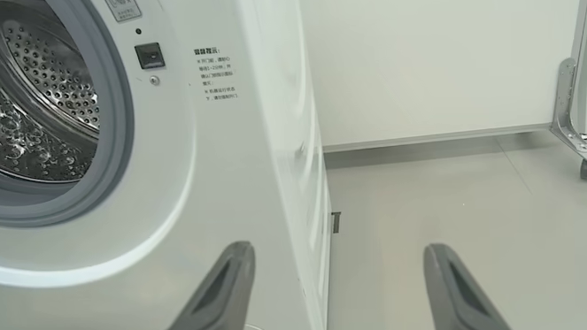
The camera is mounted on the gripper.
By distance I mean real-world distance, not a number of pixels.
The direct distance between the spot at x=285, y=112 and the spot at x=325, y=139 works out to 58.3 centimetres.
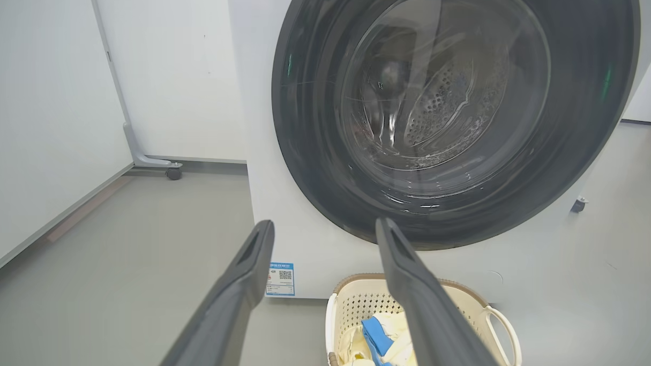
The direct distance between the spot at x=140, y=178 and the spot at x=424, y=346 works out to 124.5 centimetres.
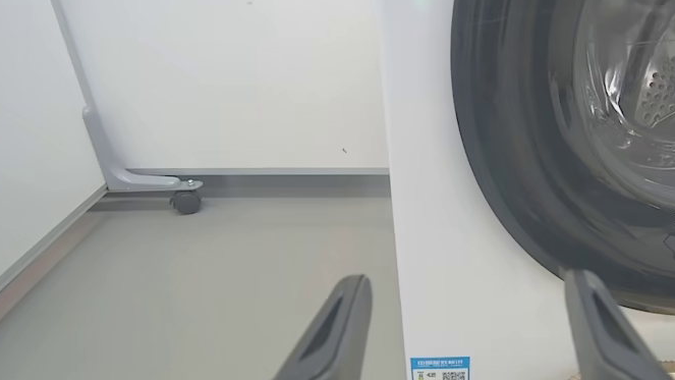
The direct distance between the spot at x=321, y=218 and the spot at x=223, y=76 works out to 32.5 centimetres.
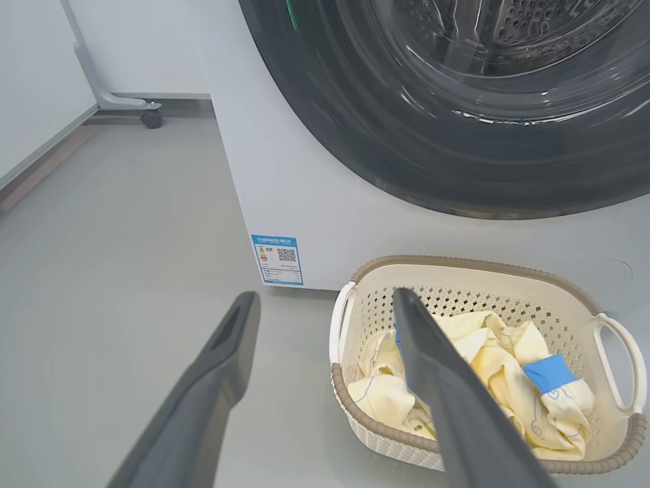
The direct distance between the spot at x=267, y=35 and the spot at x=552, y=382 works out to 39.3 centimetres.
